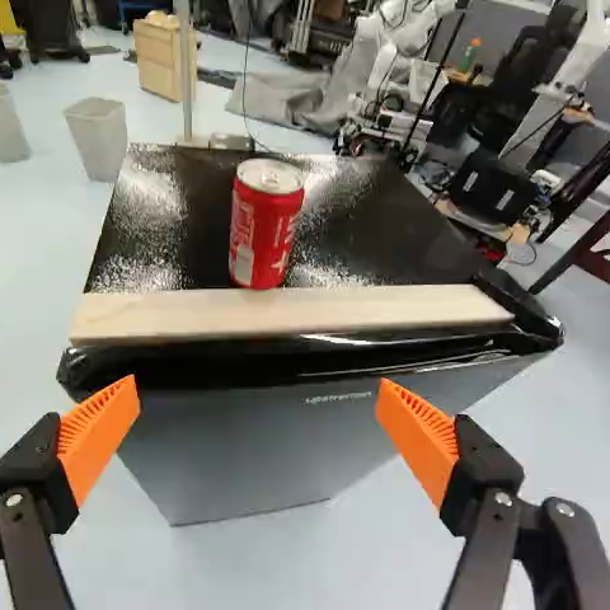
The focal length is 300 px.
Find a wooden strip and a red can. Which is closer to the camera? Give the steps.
Wooden strip: at (177, 314), depth ≈ 27.3 cm
Red can: at (267, 191), depth ≈ 22.9 cm
Depths: 22.9 < 27.3
Answer: red can
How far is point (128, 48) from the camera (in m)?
4.426
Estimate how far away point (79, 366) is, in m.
0.245
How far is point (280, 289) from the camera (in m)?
0.308
